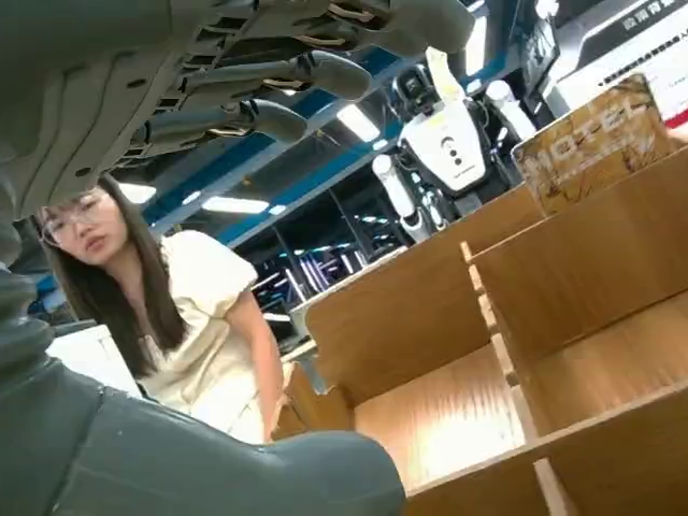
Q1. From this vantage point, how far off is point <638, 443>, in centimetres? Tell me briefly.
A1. Point <638, 443> is at a depth of 9.7 cm.

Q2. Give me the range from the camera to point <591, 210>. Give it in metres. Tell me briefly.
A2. The estimated depth of point <591, 210> from the camera is 0.177 m.

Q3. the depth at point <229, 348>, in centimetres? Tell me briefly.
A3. From the viewpoint of this photo, point <229, 348> is 88.1 cm away.

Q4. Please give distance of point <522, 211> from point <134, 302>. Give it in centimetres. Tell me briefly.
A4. The distance separating point <522, 211> and point <134, 302> is roughly 80.1 cm.

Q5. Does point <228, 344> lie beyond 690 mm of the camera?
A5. Yes.

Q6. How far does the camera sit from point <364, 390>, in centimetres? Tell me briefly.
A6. From the lens, point <364, 390> is about 23.6 cm away.

